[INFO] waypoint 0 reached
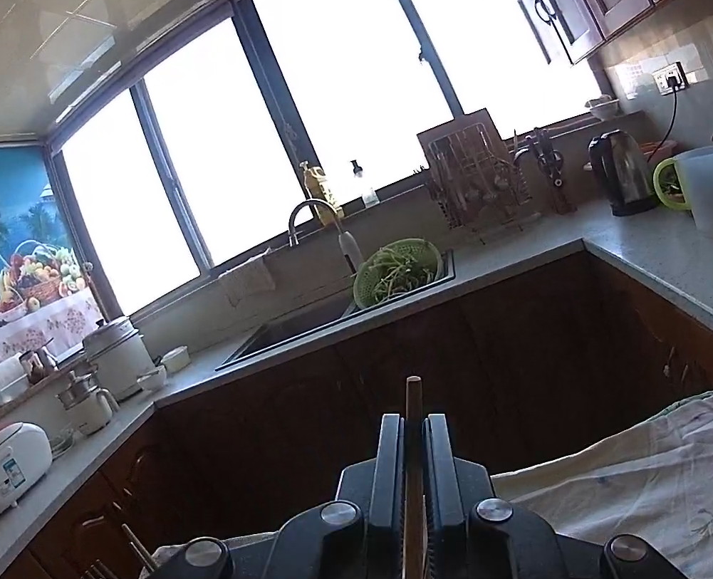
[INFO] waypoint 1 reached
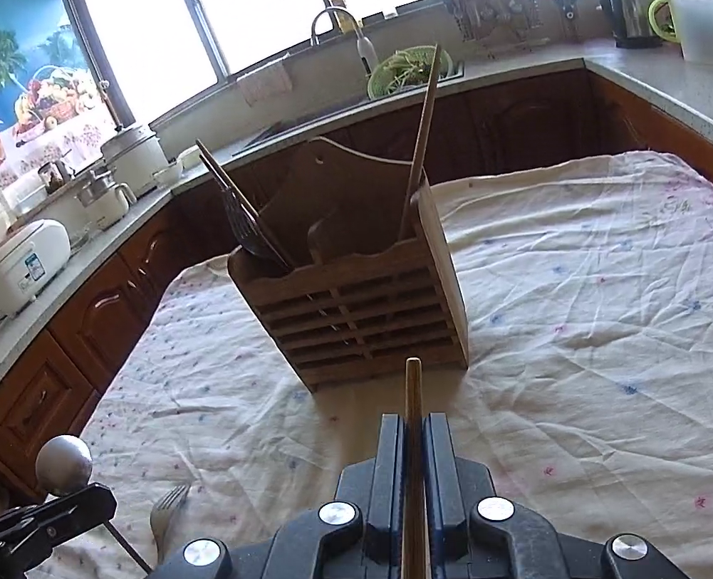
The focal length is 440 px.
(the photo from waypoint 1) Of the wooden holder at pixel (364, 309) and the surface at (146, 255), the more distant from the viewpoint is the surface at (146, 255).
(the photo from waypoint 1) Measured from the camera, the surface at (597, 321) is 0.30 m away.
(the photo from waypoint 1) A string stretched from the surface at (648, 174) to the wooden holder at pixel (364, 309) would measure 0.38 m.
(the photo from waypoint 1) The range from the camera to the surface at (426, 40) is 1.48 m.
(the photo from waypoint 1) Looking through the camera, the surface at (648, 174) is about 0.42 m away.
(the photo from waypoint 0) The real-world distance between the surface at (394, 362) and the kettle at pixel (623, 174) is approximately 0.80 m.
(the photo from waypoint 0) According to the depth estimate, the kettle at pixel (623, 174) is 0.96 m from the camera.
